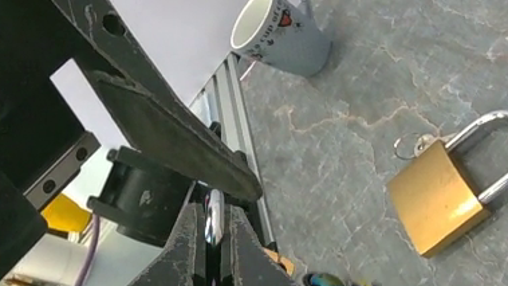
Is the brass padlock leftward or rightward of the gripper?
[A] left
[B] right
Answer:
[B] right
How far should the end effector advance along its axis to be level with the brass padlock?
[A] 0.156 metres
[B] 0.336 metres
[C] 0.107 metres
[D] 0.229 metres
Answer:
[C] 0.107 metres
